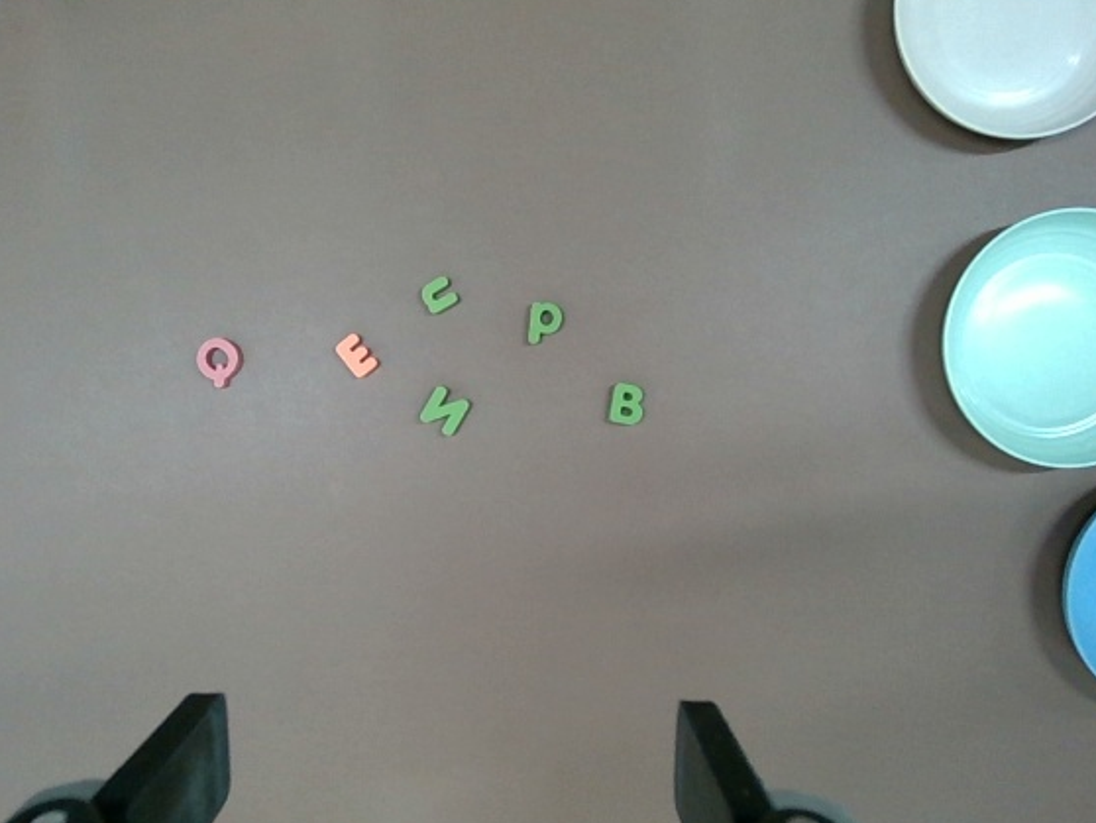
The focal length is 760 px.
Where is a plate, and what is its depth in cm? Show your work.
Location: (1034, 319)
Edges: (1033, 217), (1033, 462)
Apparent size = 462 - 217 = 245 px
Physical size ~ 18.9 cm
Depth = focal length * physical size / apparent size = 760 * 18.9 / 245 = 58.6 cm
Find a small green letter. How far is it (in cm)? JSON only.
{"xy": [627, 397], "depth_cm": 60.8}
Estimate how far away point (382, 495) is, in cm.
61.2
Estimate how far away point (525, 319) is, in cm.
60.4
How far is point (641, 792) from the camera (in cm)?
62.3
